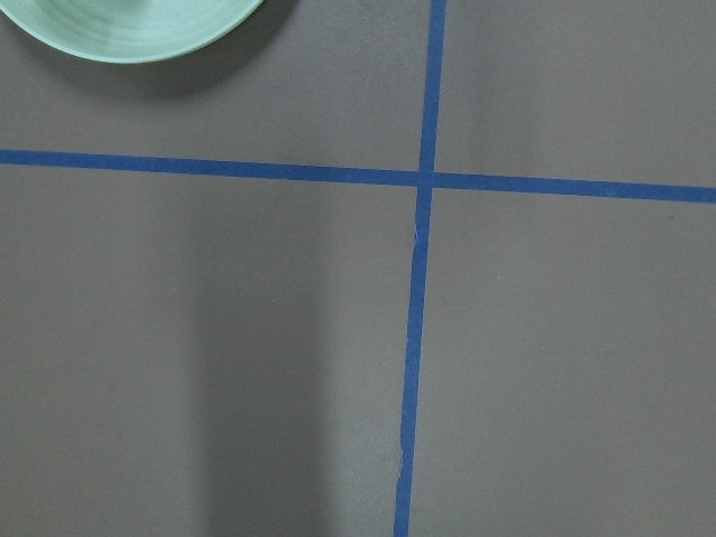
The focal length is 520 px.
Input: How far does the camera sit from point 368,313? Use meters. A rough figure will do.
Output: Around 0.36 m.
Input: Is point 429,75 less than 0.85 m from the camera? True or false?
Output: True
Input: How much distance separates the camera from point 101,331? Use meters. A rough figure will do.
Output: Roughly 0.36 m from the viewpoint.
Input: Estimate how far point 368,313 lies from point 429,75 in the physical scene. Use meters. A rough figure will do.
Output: Best guess: 0.17 m.
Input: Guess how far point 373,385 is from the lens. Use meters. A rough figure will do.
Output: Point 373,385 sits about 0.36 m away.
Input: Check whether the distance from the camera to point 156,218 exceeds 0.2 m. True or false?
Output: True
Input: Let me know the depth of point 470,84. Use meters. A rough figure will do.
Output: The depth is 0.35 m.
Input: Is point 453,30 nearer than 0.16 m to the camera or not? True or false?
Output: False
